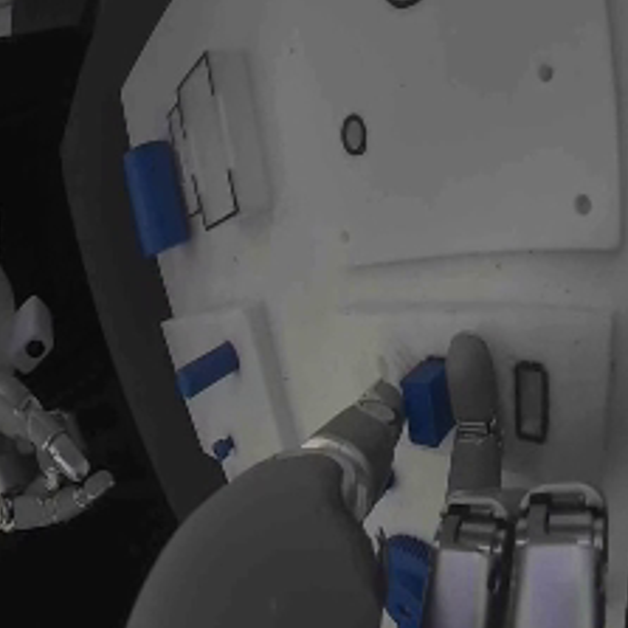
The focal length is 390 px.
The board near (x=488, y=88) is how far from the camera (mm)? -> 102 mm, roughly.
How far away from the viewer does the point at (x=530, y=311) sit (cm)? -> Roughly 10.8 cm from the viewpoint.
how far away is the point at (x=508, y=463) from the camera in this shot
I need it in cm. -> Approximately 12.4 cm.
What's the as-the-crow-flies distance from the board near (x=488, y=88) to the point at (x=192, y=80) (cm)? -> Best guess: 15.2 cm.
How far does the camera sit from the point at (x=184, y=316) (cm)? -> 31.0 cm from the camera.
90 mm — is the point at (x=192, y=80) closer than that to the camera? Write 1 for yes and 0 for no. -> 0
